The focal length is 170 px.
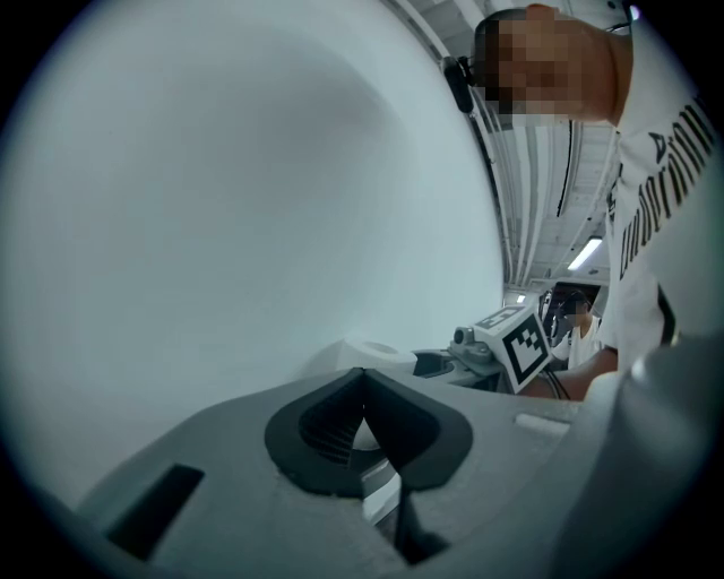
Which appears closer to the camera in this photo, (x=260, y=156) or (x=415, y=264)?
(x=260, y=156)

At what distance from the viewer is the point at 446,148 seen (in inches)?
15.51

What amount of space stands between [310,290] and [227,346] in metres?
0.09

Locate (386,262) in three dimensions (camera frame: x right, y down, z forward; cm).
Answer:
(3.3, -3.7, 24.4)

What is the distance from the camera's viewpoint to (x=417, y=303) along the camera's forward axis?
1.045ft

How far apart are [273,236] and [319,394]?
0.428 feet

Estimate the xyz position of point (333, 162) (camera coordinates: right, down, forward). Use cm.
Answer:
(-3.5, -14.5, 16.9)

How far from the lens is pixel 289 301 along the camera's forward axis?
0.499 feet

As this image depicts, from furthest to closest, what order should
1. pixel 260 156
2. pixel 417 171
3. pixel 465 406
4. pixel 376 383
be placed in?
pixel 417 171, pixel 260 156, pixel 376 383, pixel 465 406

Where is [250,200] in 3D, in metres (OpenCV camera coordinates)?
(-0.096, -0.074, 0.120)

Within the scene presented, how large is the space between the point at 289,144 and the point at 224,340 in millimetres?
193

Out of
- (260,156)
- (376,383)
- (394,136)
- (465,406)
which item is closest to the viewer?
(465,406)

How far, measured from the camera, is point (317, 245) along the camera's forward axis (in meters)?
0.17

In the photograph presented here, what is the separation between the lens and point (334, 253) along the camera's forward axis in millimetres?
184

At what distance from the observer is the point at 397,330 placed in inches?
10.98

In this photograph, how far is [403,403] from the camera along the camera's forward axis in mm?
73

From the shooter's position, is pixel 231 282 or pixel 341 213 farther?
pixel 341 213

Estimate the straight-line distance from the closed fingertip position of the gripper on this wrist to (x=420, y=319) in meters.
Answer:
0.24

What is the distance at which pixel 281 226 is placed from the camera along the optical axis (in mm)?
141

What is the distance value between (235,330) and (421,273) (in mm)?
302

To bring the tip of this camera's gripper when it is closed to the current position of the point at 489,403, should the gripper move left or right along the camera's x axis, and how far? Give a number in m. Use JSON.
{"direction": "right", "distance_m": 0.049}

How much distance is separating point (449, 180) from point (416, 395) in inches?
21.10

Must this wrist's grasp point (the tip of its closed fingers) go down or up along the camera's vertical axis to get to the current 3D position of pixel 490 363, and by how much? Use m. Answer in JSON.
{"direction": "down", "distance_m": 0.025}

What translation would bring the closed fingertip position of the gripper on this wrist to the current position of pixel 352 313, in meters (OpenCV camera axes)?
(-0.022, -0.022, 0.097)

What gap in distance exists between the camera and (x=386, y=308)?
0.828 feet

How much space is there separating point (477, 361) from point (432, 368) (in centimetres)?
6.2

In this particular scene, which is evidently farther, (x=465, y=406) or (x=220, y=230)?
(x=220, y=230)
